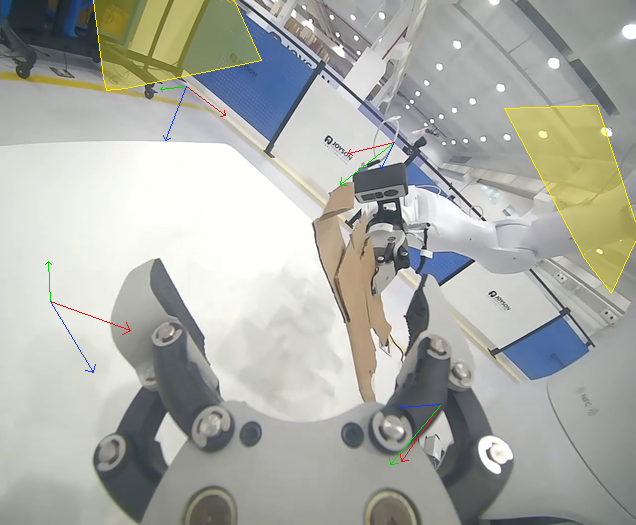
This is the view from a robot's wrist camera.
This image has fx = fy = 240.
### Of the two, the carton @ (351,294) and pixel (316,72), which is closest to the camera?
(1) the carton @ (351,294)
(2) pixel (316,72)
(1) the carton @ (351,294)

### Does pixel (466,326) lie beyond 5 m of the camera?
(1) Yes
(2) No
(2) No

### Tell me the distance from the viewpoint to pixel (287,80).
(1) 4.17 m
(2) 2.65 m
(2) 2.65 m

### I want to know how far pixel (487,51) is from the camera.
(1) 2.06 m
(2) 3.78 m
(2) 3.78 m

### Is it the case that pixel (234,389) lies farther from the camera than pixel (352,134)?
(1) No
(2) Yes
(1) No

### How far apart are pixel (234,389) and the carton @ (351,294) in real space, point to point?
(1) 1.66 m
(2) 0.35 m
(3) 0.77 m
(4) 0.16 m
(4) 0.16 m

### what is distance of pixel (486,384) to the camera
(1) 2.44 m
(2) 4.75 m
(1) 2.44 m

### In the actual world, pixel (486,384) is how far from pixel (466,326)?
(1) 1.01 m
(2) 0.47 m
(1) 1.01 m

